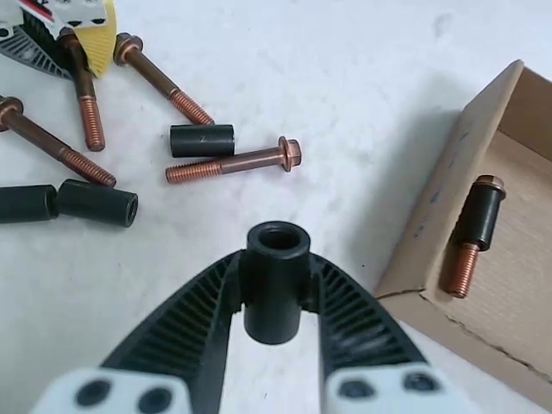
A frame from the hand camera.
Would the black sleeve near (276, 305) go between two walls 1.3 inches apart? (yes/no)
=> Yes.
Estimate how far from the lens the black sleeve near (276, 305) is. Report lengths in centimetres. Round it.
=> 12 centimetres.
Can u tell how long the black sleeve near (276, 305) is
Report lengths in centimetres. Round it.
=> 4 centimetres.
